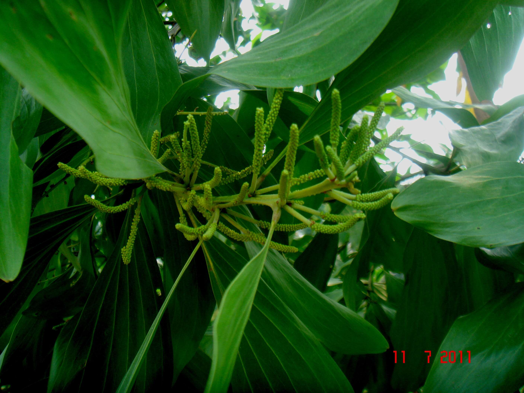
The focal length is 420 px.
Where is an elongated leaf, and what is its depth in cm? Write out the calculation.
Location: (189, 286)
Endpoints: (169, 193), (194, 354)
Size in the image = √((194 − 169)² + (354 − 193)²) = 163 px
Real size ≈ 13.1 cm
Depth = focal length × real size / size in the image = 420 × 13.1 / 163 = 33.8 cm
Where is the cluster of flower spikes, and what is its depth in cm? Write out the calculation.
Location: (250, 191)
Endpoints: (85, 196), (397, 188)
Size in the image = √((397 − 85)² + (196 − 188)²) = 312 px
Real size ≈ 17.3 cm
Depth = focal length × real size / size in the image = 420 × 17.3 / 312 = 23.3 cm
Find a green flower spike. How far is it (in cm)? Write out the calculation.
Location: (131, 236)
Endpoints: (124, 264), (141, 198)
Size in the image = √((141 − 124)² + (264 − 198)²) = 68 px
Real size ≈ 4.3 cm
Depth = focal length × real size / size in the image = 420 × 4.3 / 68 = 26.6 cm
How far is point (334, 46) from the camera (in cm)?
19.8
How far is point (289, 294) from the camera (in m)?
0.300
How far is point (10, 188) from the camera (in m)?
0.197
